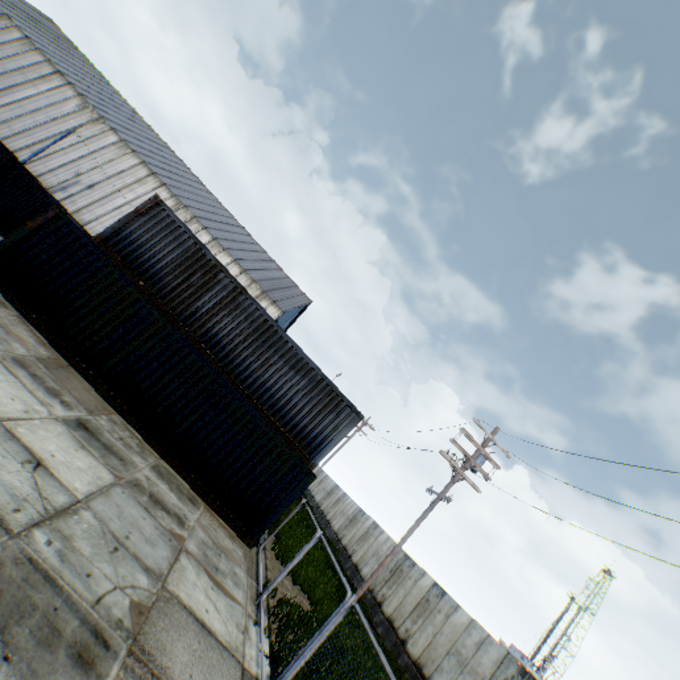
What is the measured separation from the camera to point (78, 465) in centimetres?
827

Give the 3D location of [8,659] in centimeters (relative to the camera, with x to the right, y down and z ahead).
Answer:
(-307, 296, 398)

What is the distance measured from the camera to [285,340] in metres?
17.2

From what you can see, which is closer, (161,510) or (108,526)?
(108,526)

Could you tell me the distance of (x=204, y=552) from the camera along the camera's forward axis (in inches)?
395

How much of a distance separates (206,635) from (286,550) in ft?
33.4

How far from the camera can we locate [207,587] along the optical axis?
8674 millimetres

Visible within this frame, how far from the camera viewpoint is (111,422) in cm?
1207

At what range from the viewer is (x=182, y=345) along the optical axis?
1401 cm

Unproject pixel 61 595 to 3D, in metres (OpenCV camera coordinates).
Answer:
(-3.37, 3.09, 5.18)

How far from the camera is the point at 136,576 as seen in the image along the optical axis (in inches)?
269

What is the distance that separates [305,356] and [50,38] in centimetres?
5507

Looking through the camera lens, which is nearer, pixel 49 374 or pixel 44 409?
pixel 44 409

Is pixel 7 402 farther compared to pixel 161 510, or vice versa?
pixel 161 510

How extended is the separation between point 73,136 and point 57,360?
3859 centimetres

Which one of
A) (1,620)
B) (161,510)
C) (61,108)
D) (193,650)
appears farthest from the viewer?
(61,108)

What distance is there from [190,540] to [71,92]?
160 feet

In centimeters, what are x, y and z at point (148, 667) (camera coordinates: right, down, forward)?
(-243, 416, 539)

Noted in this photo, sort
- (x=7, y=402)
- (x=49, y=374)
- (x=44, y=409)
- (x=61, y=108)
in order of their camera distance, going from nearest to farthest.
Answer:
1. (x=7, y=402)
2. (x=44, y=409)
3. (x=49, y=374)
4. (x=61, y=108)

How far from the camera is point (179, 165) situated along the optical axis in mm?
52587

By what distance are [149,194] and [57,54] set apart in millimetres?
19676

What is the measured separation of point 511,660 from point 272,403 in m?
12.1

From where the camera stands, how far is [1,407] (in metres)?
7.64
